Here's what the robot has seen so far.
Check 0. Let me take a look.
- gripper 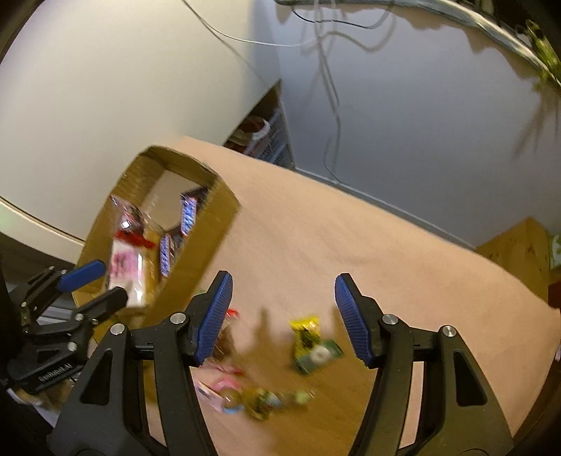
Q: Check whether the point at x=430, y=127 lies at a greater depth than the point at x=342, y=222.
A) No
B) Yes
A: B
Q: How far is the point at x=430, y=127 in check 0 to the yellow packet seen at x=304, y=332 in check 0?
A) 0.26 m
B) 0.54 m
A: B
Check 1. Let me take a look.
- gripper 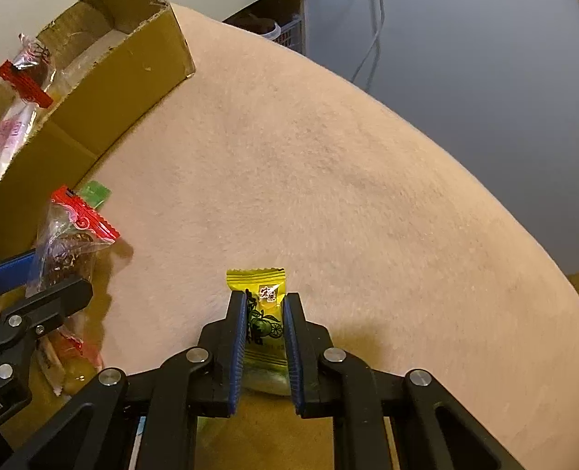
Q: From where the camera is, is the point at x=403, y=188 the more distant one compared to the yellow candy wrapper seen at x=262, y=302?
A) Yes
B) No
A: A
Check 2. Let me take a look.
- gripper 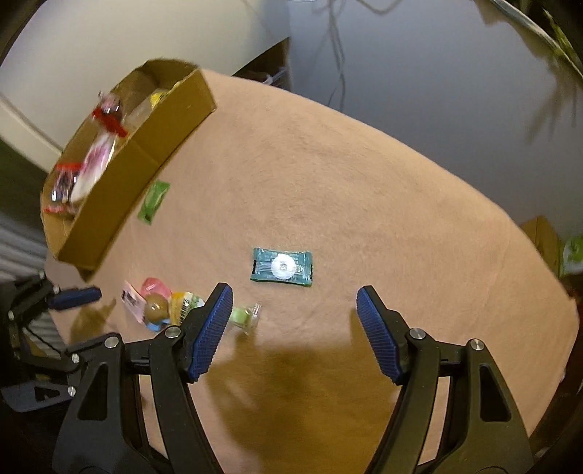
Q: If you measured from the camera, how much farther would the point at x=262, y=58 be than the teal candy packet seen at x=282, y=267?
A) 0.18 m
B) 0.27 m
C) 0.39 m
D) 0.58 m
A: C
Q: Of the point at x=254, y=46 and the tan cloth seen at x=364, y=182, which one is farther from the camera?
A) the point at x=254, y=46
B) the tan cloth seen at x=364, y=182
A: A
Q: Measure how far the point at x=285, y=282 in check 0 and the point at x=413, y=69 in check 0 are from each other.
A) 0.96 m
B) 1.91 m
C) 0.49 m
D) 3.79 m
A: C
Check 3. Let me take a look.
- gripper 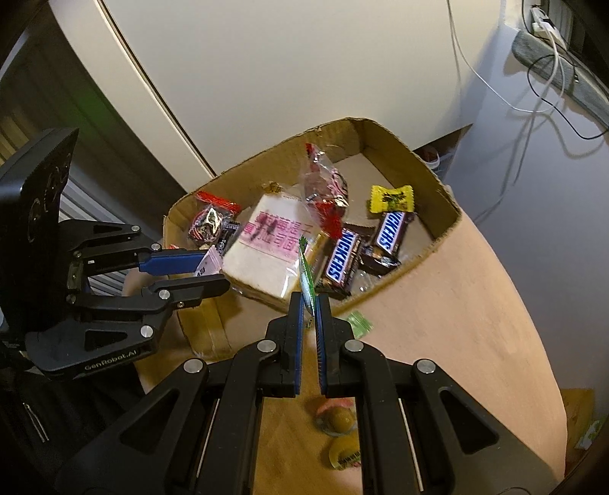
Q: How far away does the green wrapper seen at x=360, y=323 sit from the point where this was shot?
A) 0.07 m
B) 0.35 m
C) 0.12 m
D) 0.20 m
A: D
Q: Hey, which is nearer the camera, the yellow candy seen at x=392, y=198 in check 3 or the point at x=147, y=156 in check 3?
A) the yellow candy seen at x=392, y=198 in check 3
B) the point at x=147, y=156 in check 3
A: A
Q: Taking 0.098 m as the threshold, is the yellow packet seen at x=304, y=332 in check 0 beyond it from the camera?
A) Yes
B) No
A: A
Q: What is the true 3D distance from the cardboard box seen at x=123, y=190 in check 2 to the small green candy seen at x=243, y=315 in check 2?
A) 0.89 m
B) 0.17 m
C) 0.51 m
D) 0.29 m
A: B
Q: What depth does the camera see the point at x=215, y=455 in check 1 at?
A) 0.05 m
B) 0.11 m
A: B
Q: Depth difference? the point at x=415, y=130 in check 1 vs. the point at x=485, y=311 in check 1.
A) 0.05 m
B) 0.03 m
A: B
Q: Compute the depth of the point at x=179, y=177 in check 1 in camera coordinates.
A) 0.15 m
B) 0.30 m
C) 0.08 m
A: A
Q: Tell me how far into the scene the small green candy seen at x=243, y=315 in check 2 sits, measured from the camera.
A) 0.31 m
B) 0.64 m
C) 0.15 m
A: C
